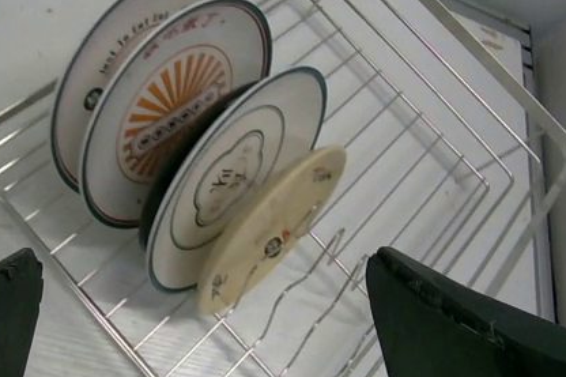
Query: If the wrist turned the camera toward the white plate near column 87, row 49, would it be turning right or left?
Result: left
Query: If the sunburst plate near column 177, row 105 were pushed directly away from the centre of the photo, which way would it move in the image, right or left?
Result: left
